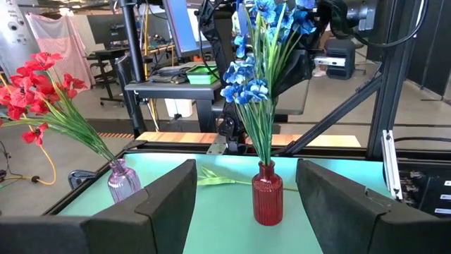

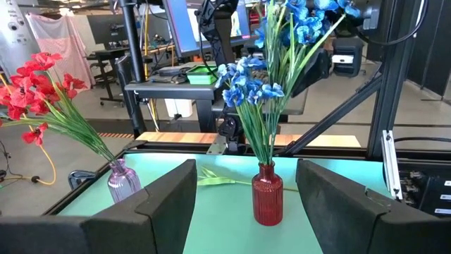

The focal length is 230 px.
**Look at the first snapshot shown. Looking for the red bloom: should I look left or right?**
left

